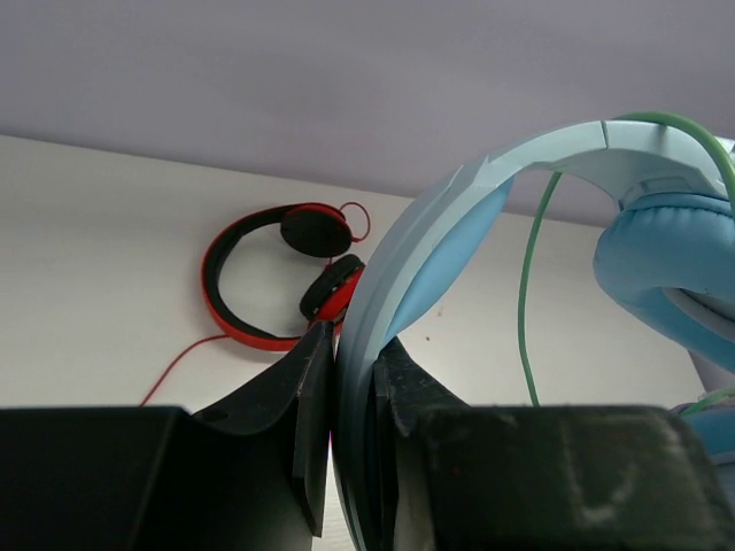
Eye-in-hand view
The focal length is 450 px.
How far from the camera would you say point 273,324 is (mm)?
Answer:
508 mm
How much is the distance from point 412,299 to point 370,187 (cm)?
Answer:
55.1 cm
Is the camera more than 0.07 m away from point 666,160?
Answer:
yep
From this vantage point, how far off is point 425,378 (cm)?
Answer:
9.5 cm
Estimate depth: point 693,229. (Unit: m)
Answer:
0.137 m
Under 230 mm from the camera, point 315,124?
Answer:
nope
